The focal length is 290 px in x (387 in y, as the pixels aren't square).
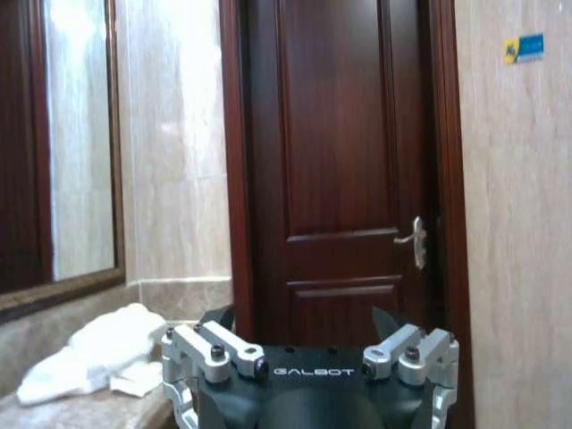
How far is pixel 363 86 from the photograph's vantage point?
3.706ft

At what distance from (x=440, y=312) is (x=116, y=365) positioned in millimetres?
1017

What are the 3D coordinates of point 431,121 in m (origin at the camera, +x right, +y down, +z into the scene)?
(0.533, -0.272, 1.074)

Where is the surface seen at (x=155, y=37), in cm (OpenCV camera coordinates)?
(-53.7, -55.1, 116.9)

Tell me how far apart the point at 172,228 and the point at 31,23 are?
837 millimetres

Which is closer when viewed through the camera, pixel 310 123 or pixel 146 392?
pixel 146 392

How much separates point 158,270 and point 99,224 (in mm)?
289

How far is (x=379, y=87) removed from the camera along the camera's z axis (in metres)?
1.122

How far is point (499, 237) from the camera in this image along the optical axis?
98.6cm

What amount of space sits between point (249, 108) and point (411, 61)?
25.20 inches

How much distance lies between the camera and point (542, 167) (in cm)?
97.9

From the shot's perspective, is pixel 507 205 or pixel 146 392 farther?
pixel 507 205

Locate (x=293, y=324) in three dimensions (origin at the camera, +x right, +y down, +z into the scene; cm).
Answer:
(2.1, 31.8, 115.5)

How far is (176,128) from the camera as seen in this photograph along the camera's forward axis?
1.144 meters

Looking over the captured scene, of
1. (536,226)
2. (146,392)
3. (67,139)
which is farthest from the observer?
(67,139)

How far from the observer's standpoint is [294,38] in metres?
1.165

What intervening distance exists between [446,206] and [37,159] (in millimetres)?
1586

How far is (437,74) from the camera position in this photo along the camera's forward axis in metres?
1.028

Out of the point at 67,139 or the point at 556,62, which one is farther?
the point at 67,139

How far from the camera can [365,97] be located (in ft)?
3.702

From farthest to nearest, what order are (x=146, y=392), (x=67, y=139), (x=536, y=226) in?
(x=67, y=139), (x=536, y=226), (x=146, y=392)

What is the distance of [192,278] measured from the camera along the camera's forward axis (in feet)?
3.615

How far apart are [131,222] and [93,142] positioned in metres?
0.315
